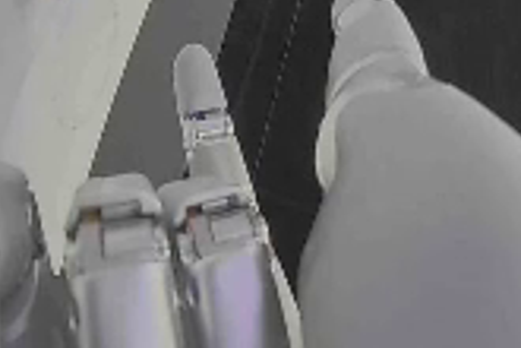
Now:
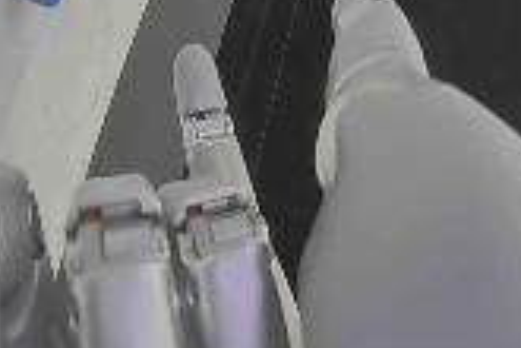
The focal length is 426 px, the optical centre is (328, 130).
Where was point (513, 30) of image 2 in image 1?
[515, 27]
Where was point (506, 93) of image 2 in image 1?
[509, 90]
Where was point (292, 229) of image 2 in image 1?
[294, 226]
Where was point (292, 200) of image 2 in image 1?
[294, 197]
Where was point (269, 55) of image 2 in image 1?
[272, 51]
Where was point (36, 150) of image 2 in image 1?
[42, 140]
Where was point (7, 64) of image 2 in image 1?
[16, 51]
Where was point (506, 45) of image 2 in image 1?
[509, 43]
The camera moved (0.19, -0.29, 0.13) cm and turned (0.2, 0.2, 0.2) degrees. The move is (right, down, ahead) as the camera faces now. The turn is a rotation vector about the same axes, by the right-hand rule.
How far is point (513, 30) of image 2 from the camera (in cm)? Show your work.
In image 1: (515, 27)
Lens distortion: too large to triangulate
Estimated depth ≈ 108.6 cm
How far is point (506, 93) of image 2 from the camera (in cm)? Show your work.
In image 1: (509, 90)
Lens distortion: too large to triangulate
Estimated depth ≈ 105.4 cm
